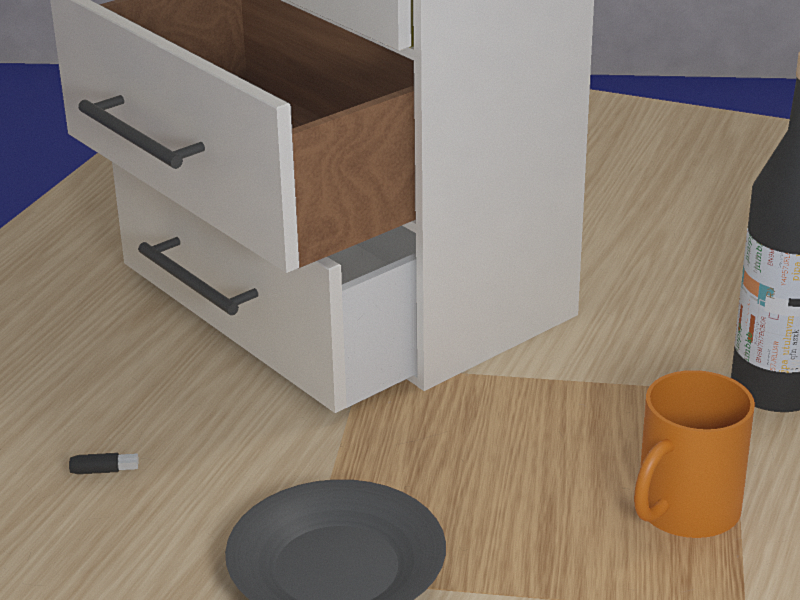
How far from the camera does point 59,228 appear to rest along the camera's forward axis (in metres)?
1.62

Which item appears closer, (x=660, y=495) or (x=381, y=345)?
(x=660, y=495)

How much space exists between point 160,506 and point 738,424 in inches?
17.35

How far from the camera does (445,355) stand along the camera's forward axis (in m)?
1.36

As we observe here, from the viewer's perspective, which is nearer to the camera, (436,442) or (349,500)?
(349,500)

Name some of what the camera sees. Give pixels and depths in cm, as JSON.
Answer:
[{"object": "plate", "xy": [336, 544], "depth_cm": 118.4}, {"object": "plug", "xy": [102, 463], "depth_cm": 126.3}]

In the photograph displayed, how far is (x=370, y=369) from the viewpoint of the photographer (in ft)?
4.35

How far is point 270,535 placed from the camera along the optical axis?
118.5 centimetres

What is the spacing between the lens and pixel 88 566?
1175 millimetres

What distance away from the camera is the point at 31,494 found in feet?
4.10

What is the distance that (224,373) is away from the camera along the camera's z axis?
1.39m

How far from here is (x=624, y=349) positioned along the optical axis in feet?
4.63

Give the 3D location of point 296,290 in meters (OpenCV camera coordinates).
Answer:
(-0.084, -0.008, 1.295)

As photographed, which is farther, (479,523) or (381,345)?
(381,345)

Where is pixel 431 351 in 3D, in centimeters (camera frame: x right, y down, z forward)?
(2.6, 4.3, 134.5)

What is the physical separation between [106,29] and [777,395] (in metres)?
0.63

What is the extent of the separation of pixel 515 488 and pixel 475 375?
159 millimetres

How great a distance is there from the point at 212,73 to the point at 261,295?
0.22 m
